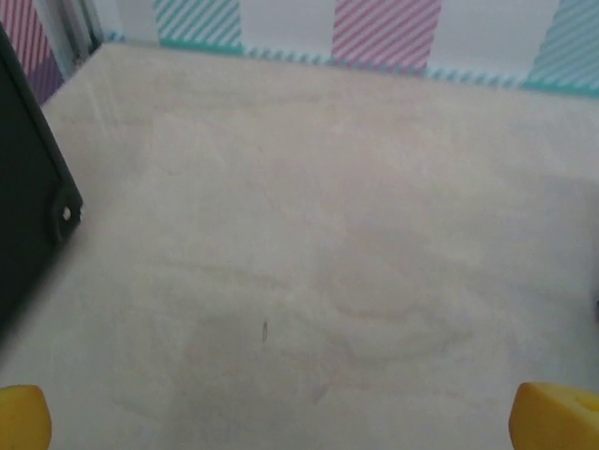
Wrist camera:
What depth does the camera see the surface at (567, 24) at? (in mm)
Roughly 380 millimeters from the viewpoint.
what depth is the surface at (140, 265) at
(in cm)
26.1 centimeters or so.
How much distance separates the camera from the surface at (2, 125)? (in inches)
It's about 7.6 inches away.
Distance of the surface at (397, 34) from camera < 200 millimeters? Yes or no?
No
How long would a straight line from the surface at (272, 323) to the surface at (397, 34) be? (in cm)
29.2 centimeters
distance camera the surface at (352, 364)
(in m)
About 0.226 meters.
